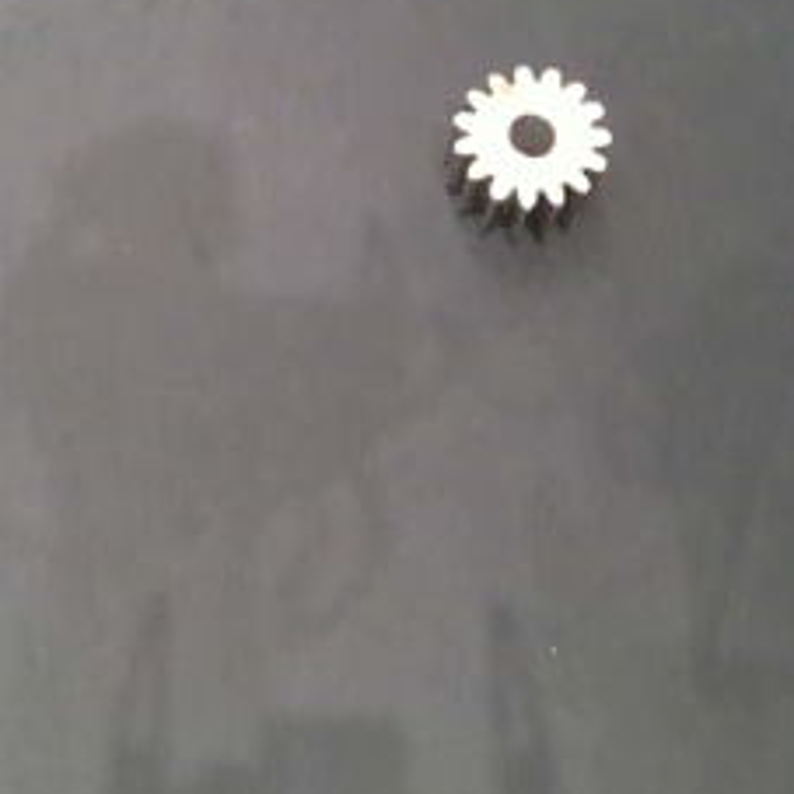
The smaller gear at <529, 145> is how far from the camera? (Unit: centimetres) The estimated depth of the smaller gear at <529, 145> from the camera is 38.7 centimetres.
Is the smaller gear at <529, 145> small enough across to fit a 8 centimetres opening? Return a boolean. True
